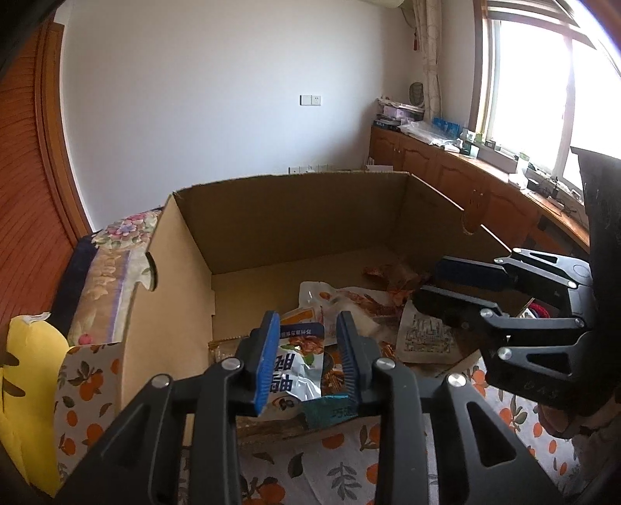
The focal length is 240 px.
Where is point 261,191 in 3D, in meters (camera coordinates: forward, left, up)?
(0.251, 0.052, 0.072)

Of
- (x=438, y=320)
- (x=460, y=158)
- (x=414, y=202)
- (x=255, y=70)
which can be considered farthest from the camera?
(x=255, y=70)

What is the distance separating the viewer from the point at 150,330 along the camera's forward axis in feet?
0.380

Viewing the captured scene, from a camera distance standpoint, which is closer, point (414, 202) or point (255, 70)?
point (414, 202)

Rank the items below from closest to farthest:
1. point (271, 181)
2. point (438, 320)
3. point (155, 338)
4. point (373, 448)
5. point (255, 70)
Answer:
point (155, 338) → point (373, 448) → point (438, 320) → point (271, 181) → point (255, 70)

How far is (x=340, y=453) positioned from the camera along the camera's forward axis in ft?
0.478

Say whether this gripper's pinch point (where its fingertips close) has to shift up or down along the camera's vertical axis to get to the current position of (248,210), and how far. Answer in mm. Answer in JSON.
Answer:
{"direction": "up", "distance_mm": 87}

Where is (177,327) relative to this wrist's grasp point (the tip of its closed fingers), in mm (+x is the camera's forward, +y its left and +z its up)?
(26, 99, -19)

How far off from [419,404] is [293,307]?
21.8cm

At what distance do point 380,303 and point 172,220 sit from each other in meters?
0.232

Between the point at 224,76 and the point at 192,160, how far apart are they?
663 millimetres

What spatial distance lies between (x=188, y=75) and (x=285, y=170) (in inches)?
43.46

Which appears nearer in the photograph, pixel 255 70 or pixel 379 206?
pixel 379 206

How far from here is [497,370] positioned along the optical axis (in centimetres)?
7.0

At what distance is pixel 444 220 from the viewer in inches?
9.78

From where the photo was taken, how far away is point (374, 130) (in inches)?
72.03

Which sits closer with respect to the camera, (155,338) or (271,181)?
(155,338)

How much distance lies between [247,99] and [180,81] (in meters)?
0.517

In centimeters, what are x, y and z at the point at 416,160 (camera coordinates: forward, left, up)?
(151.2, -78.3, 70.4)

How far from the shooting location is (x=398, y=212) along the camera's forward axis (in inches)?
12.71

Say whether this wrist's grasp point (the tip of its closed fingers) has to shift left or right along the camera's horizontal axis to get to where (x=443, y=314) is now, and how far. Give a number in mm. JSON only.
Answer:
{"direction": "right", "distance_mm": 76}

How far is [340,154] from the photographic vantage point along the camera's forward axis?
1941 millimetres

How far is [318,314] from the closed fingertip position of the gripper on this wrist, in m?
0.100

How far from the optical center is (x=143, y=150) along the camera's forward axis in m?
1.281

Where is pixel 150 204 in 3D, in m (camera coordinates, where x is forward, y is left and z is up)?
(1.543, 1.252, 0.419)

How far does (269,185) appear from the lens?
0.817 ft

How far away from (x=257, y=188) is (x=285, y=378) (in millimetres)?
189
